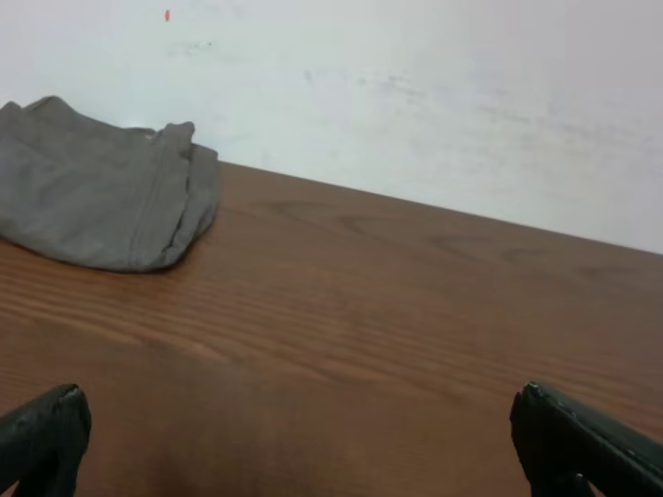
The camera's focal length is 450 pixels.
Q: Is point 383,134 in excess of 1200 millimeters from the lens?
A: No.
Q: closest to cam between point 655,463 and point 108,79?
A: point 655,463
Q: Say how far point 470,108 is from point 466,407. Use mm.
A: 373
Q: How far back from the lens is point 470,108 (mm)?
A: 559
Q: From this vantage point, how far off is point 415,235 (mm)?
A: 546
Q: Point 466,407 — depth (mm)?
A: 333
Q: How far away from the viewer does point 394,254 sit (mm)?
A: 496
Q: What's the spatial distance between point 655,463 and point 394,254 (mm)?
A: 430
